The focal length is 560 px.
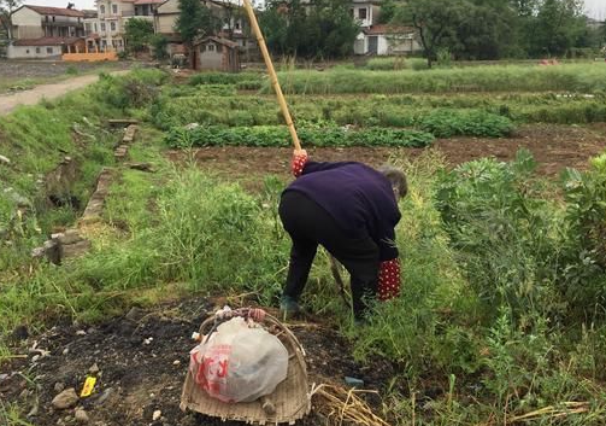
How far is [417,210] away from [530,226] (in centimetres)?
155

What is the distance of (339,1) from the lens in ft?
134

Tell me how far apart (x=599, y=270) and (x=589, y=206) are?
13.1 inches

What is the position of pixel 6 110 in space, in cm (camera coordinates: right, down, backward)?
(-671, -232, -1251)

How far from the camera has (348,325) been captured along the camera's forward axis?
3.35m

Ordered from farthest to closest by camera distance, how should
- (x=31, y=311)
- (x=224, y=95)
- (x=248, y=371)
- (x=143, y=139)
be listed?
(x=224, y=95)
(x=143, y=139)
(x=31, y=311)
(x=248, y=371)

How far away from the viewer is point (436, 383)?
9.36 feet

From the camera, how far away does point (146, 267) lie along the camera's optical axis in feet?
13.6

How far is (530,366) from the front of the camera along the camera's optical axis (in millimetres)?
2522

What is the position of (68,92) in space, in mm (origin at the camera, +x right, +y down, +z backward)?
(-7184, -3685, -16917)

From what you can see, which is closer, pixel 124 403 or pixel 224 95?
pixel 124 403

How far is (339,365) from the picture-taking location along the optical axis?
299 cm

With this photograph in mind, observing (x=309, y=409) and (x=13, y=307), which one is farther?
(x=13, y=307)

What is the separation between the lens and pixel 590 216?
2.90m

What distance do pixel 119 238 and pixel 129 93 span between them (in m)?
15.3

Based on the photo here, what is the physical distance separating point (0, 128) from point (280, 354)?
29.4ft

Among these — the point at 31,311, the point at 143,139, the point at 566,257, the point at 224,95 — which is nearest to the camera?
the point at 566,257

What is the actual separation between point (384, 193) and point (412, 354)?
2.89ft

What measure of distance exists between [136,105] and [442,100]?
1067 cm

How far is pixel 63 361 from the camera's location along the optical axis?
10.1ft

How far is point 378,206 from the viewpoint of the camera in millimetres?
3109

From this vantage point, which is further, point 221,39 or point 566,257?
point 221,39

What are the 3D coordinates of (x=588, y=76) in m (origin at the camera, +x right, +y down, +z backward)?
(11.44, -5.46, -22.40)
